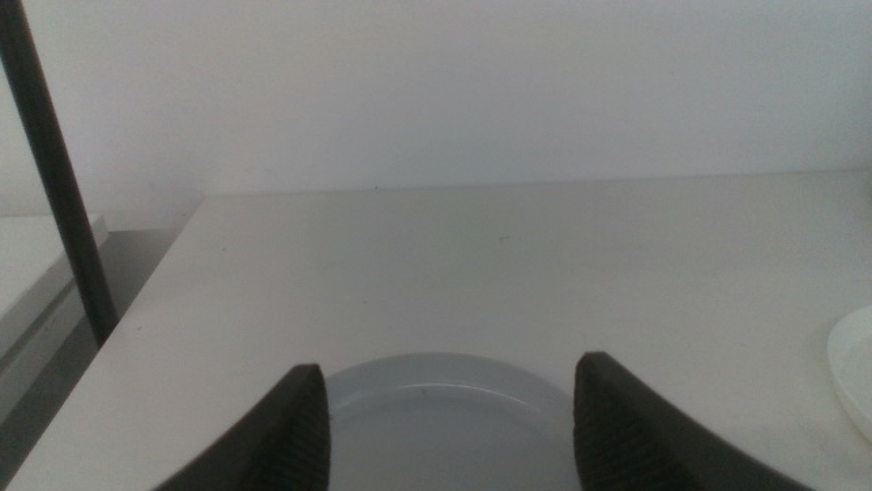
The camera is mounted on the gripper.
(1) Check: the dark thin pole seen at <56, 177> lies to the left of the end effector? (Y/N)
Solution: Y.
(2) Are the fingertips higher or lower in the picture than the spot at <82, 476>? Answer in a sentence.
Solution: In the picture, the fingertips appear higher than the spot at <82, 476>.
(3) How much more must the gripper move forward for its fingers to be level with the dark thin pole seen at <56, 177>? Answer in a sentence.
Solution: The remaining forward travel before the fingers are even with the dark thin pole seen at <56, 177> is 28.6 cm.
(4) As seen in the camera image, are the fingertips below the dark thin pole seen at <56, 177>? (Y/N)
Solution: Y.
